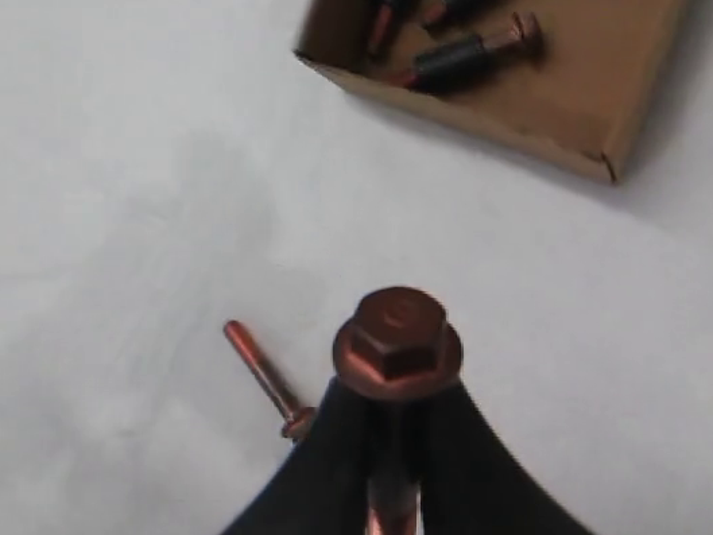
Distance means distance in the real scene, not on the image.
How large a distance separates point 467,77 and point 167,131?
177mm

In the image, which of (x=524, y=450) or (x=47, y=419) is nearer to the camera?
(x=524, y=450)

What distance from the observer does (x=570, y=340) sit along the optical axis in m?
0.297

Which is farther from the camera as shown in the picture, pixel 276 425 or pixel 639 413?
pixel 276 425

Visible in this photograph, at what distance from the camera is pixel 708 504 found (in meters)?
0.275

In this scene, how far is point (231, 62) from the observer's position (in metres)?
0.368

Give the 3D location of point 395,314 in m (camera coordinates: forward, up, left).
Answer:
(0.095, -0.007, -0.006)

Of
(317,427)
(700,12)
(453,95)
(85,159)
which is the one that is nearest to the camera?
(317,427)

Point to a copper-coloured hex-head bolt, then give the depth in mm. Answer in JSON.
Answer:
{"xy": [396, 341], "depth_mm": 92}

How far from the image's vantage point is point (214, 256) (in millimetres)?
370

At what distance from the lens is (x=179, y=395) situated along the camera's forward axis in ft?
1.235

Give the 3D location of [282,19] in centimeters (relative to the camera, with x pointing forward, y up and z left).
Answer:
(35.5, 13.5, 4.0)

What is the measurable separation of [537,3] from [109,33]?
0.836 feet

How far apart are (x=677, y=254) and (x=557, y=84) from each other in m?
0.092

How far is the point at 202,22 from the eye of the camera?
37.6cm

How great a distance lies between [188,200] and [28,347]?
0.139m

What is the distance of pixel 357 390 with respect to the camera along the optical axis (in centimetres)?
9.7

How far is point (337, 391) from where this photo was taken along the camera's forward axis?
101 mm
